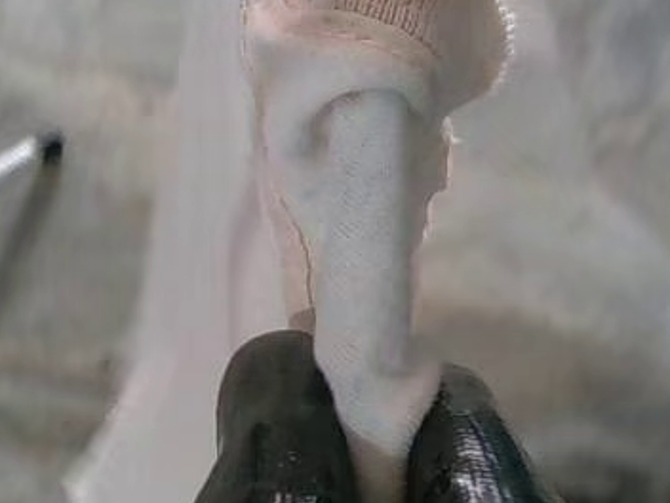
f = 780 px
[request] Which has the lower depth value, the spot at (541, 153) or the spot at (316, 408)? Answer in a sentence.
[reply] In this photo, of the spot at (541, 153) and the spot at (316, 408), the one closer to the camera is the spot at (316, 408).
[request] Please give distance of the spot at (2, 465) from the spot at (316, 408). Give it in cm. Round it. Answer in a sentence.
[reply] Measured in 3D, the distance from the spot at (2, 465) to the spot at (316, 408) is 72 cm.
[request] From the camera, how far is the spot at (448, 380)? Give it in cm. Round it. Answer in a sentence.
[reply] The distance between the camera and the spot at (448, 380) comes out to 7 cm.
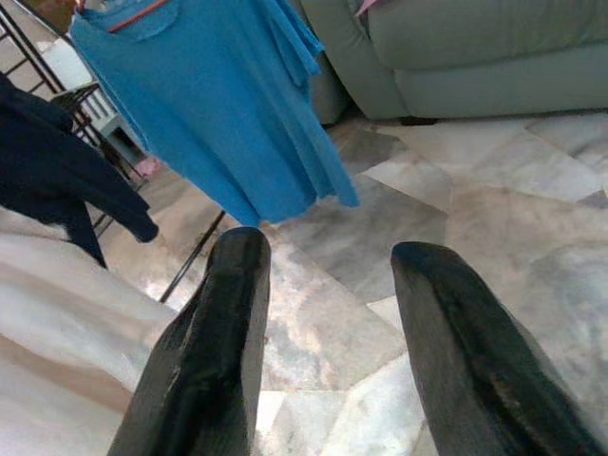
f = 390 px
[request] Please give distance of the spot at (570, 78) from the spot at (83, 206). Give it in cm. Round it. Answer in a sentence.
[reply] Measured in 3D, the distance from the spot at (570, 78) to the spot at (83, 206) is 107 cm.
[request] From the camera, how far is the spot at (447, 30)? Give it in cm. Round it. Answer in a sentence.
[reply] The distance between the camera and the spot at (447, 30) comes out to 87 cm.
